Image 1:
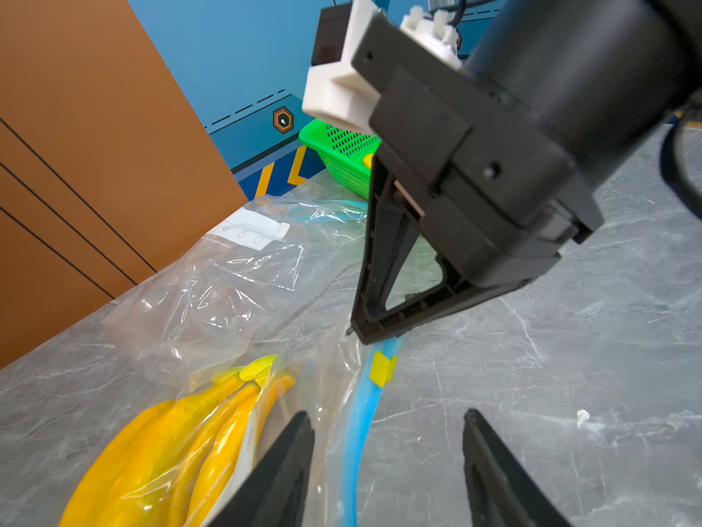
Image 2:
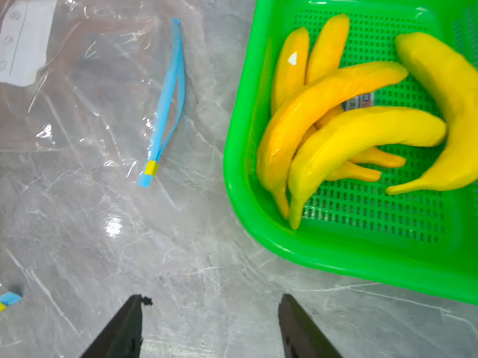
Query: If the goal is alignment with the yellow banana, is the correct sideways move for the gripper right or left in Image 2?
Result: Right.
